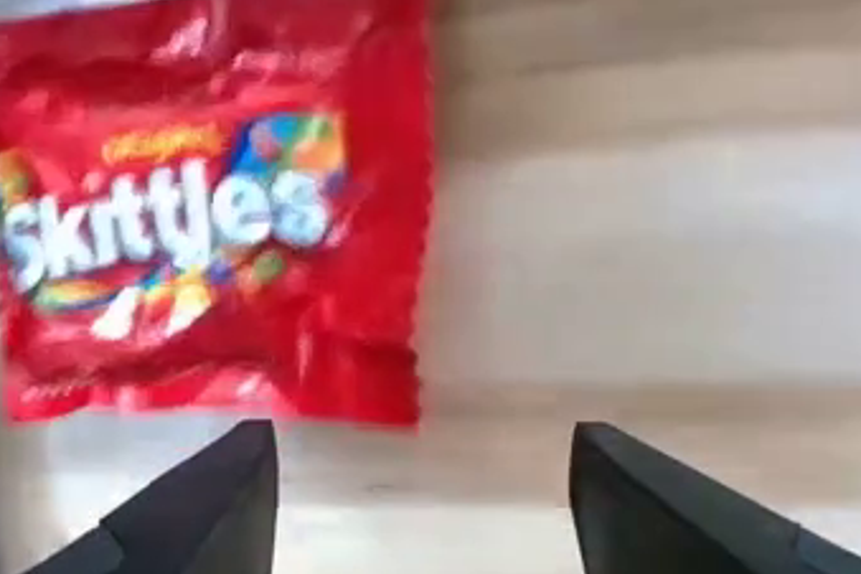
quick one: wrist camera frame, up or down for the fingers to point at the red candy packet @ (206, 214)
Up
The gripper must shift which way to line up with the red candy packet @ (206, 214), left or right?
Left
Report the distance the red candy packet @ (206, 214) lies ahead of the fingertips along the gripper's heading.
3 centimetres
